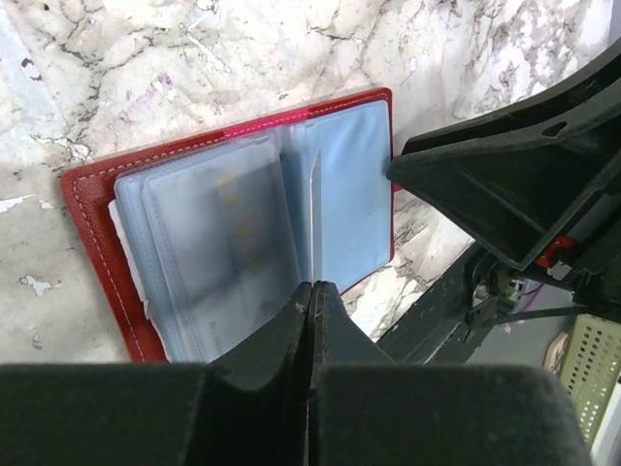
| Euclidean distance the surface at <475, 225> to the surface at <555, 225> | 37 millimetres. |
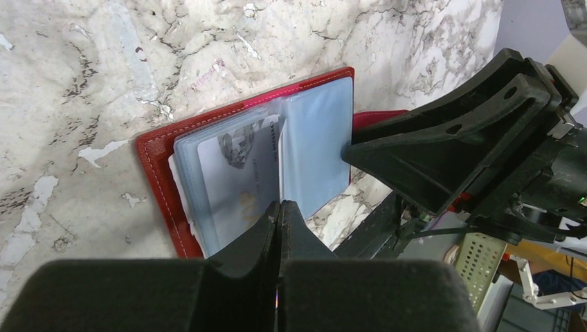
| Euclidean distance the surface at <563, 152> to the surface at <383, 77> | 144 millimetres. |
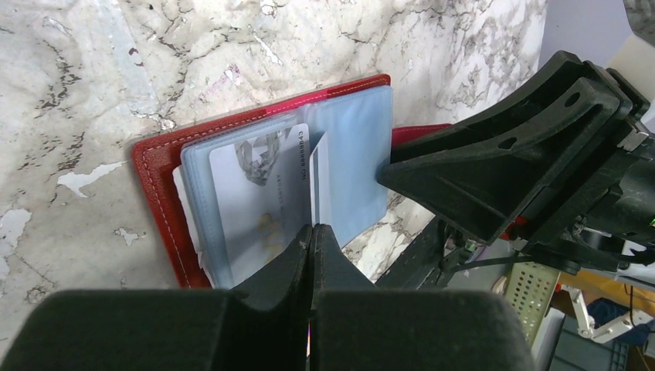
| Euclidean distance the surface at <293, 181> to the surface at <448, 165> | 92 millimetres. |
